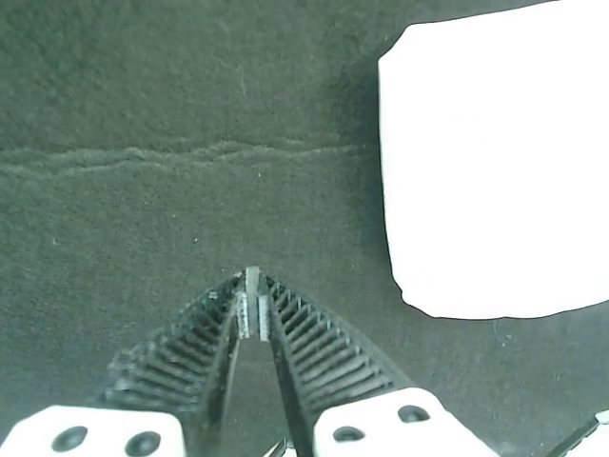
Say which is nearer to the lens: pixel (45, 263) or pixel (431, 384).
Pixel (45, 263).
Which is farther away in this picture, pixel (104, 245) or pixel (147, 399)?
Pixel (104, 245).
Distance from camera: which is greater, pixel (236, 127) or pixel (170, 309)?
Pixel (170, 309).
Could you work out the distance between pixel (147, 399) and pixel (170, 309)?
0.157 metres.
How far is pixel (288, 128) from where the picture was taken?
0.195 metres.
